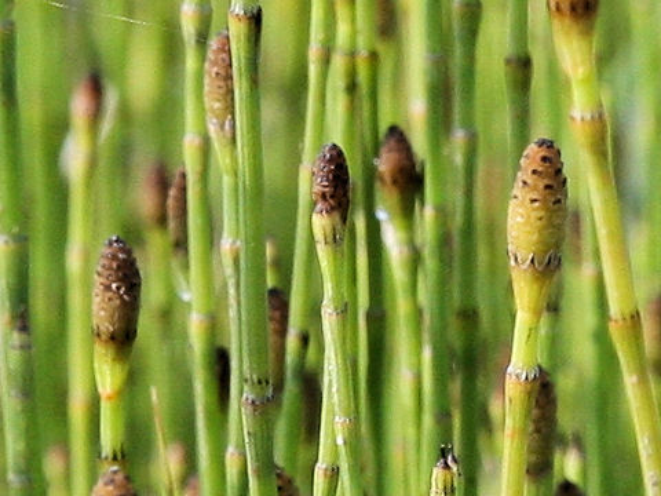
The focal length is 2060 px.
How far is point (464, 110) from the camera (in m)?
0.294
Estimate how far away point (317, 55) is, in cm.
28.0
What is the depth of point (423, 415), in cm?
29.1
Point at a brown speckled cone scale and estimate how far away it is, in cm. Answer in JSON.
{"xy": [537, 208], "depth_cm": 23.0}
